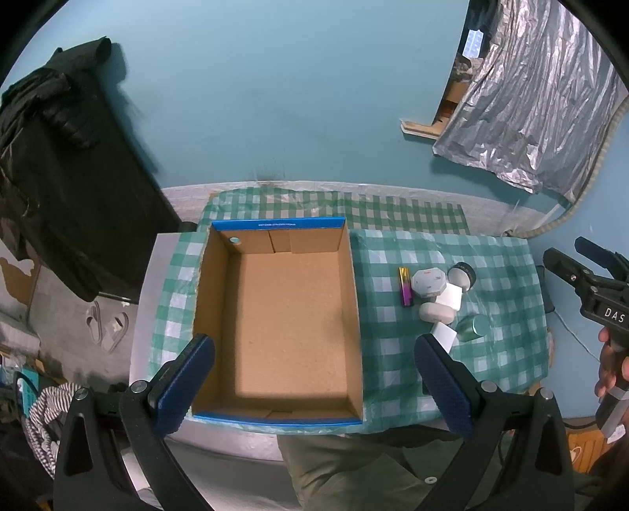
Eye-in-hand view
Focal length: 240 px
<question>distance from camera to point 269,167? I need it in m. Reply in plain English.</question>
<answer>Measured from the camera, point 269,167 is 0.874 m away.</answer>
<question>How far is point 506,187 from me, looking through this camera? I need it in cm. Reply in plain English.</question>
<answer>The depth of point 506,187 is 82.3 cm.</answer>
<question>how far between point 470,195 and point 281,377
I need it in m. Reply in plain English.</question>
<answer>The distance from point 470,195 to point 281,377 is 1.084 m.</answer>
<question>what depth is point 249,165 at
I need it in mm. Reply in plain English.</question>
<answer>Point 249,165 appears at a camera distance of 861 mm.</answer>
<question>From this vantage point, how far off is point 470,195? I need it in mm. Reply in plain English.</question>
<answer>The z-distance from the camera to point 470,195 is 913 mm.</answer>
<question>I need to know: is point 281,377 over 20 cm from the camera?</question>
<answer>yes</answer>
